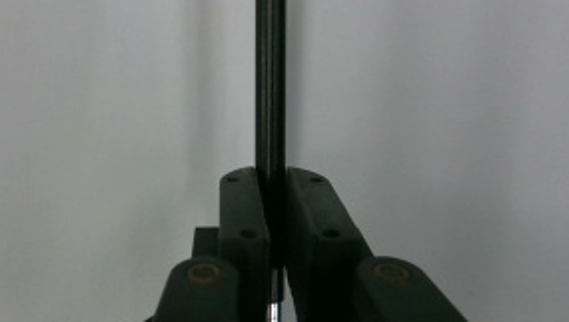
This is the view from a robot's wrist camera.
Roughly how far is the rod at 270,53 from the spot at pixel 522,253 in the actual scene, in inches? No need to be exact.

4 inches

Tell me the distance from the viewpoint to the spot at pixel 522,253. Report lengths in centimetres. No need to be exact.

14 centimetres

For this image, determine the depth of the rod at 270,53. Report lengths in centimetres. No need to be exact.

9 centimetres

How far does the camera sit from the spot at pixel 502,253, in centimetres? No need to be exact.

14 centimetres

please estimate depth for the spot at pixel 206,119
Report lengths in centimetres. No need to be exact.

13 centimetres

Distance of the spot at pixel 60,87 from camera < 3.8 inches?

No

